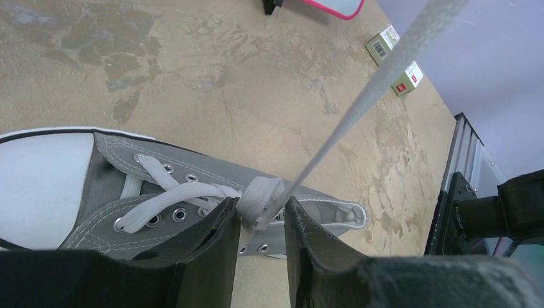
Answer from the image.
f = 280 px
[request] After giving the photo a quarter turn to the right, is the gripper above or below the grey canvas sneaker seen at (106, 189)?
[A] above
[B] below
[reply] B
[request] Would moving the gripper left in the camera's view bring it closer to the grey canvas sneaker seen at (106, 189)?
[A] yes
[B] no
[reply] A
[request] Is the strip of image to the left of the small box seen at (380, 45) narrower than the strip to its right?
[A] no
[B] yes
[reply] A
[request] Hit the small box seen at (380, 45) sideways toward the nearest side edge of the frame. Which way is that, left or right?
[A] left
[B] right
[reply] B
